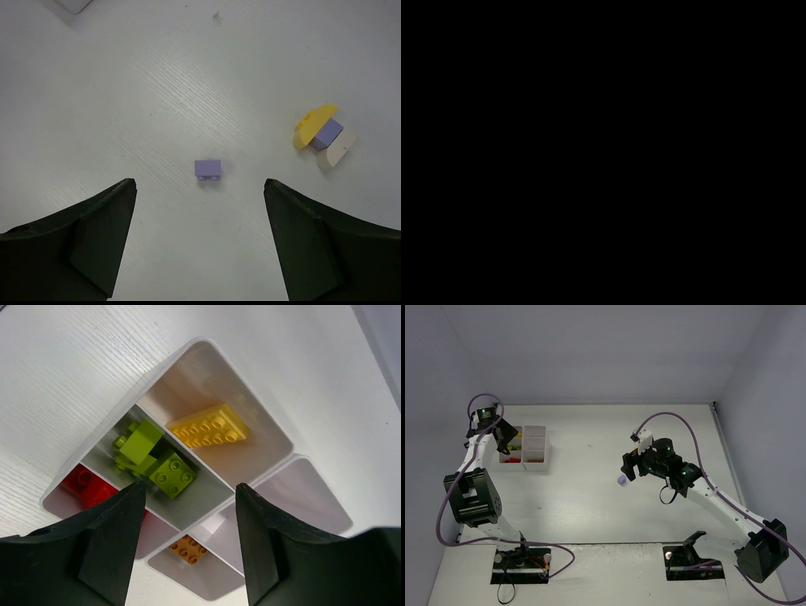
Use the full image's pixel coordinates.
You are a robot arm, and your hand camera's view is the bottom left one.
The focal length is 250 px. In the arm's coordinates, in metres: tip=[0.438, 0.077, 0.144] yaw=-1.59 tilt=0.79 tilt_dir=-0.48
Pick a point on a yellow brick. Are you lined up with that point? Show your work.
Yellow brick: pixel (210, 430)
Where the gripper would land if lowered vertically: (159, 464)
Offset right in the image ≈ 0.037 m
Offset up in the image ≈ 0.031 m
Image right, in the arm's axes = (cos(yaw), sin(yaw)) = (cos(-1.59), sin(-1.59)) = (-0.019, -1.000)
Image up, in the arm's axes = (-sin(yaw), cos(yaw)) = (1.000, -0.019)
Move = offset right × image right + offset up × image up = 0.037 × (-0.019, -1.000) + 0.031 × (1.000, -0.019) = (0.030, -0.038) m
Target = tip + move = (0.438, 0.077) + (0.030, -0.038) = (0.468, 0.039) m
Distance to move = √(0.030² + (-0.038)²) = 0.048 m
Lined up (within 0.02 m)? 0.048 ≥ 0.02, so no
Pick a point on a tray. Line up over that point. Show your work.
Tray: pixel (190, 345)
Where the gripper would land if lowered vertically: (159, 464)
Offset right in the image ≈ -0.003 m
Offset up in the image ≈ 0.078 m
Image right, in the arm's axes = (cos(yaw), sin(yaw)) = (cos(-1.59), sin(-1.59)) = (-0.019, -1.000)
Image up, in the arm's axes = (-sin(yaw), cos(yaw)) = (1.000, -0.019)
Move = offset right × image right + offset up × image up = -0.003 × (-0.019, -1.000) + 0.078 × (1.000, -0.019) = (0.078, 0.002) m
Target = tip + move = (0.438, 0.077) + (0.078, 0.002) = (0.516, 0.079) m
Distance to move = √(0.078² + 0.002²) = 0.078 m
Already lined up (within 0.02 m)? 0.078 ≥ 0.02, so no
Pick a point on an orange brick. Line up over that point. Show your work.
Orange brick: pixel (188, 548)
Where the gripper would land if lowered vertically: (159, 464)
Offset right in the image ≈ 0.038 m
Offset up in the image ≈ -0.103 m
Image right, in the arm's axes = (cos(yaw), sin(yaw)) = (cos(-1.59), sin(-1.59)) = (-0.019, -1.000)
Image up, in the arm's axes = (-sin(yaw), cos(yaw)) = (1.000, -0.019)
Move = offset right × image right + offset up × image up = 0.038 × (-0.019, -1.000) + (-0.103) × (1.000, -0.019) = (-0.104, -0.036) m
Target = tip + move = (0.438, 0.077) + (-0.104, -0.036) = (0.334, 0.041) m
Distance to move = √((-0.104)² + (-0.036)²) = 0.110 m
Already lined up (within 0.02 m)? 0.110 ≥ 0.02, so no
